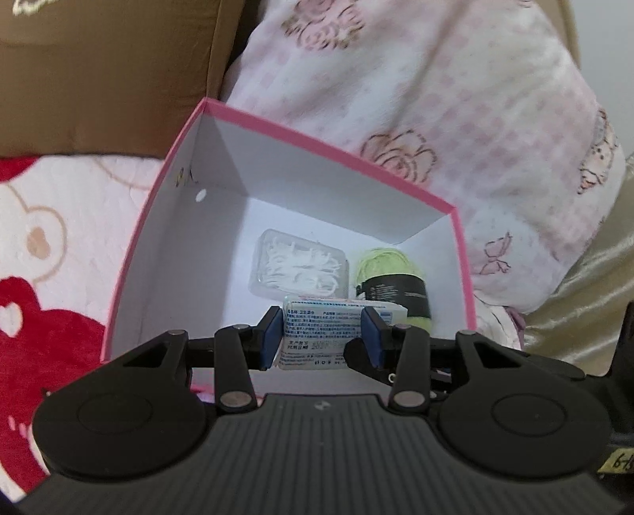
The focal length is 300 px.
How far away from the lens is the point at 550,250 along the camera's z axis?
368 millimetres

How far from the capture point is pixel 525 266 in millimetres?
369

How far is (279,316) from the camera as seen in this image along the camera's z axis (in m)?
0.136

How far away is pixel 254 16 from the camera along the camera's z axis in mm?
232

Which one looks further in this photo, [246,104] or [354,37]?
[246,104]

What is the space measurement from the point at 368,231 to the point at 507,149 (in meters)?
0.198

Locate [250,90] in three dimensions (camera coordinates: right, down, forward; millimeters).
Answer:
(-69, -151, 259)

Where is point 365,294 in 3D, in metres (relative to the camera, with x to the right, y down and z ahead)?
(0.045, 0.050, 0.282)

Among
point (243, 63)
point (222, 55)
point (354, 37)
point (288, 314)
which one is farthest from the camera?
point (243, 63)

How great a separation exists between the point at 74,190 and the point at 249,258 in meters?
0.198

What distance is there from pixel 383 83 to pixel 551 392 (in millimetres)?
264

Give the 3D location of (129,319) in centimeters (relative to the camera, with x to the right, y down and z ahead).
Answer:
(-12.3, 5.0, 15.9)

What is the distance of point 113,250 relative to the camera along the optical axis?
22.0cm

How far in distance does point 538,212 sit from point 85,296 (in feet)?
1.746

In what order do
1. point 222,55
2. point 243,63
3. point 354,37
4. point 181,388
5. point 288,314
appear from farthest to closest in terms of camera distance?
point 243,63 → point 222,55 → point 354,37 → point 288,314 → point 181,388

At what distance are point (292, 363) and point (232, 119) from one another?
188 millimetres

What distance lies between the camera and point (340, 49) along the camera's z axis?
21.8 cm

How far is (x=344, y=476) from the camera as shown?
0.039 metres

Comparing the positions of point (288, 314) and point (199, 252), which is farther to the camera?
point (199, 252)

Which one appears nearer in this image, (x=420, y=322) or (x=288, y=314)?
(x=288, y=314)

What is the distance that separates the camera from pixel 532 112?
0.245 meters

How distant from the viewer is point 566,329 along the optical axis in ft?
1.901

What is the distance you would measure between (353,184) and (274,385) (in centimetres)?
20.4
